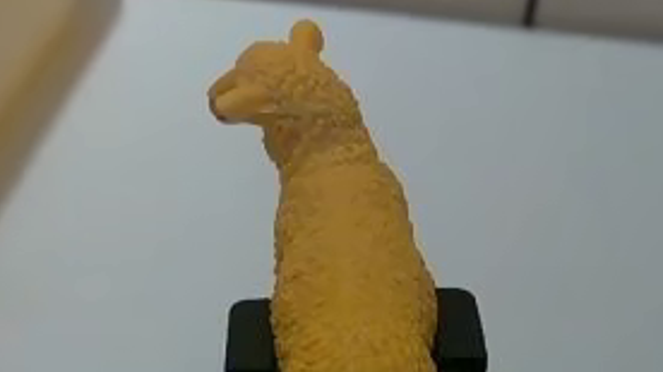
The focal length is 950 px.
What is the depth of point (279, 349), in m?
0.157
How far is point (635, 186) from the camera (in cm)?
33.1
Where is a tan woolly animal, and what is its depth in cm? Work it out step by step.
Location: (356, 306)
Edges: (275, 285), (421, 257)
Span in pixels = √((421 - 275)² + (285 - 257)²) = 149 px
Actual span ≈ 2.6 cm
Distance = focal length · actual span / span in pixels = 950 · 2.6 / 149 = 16.6 cm
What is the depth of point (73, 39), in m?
0.383
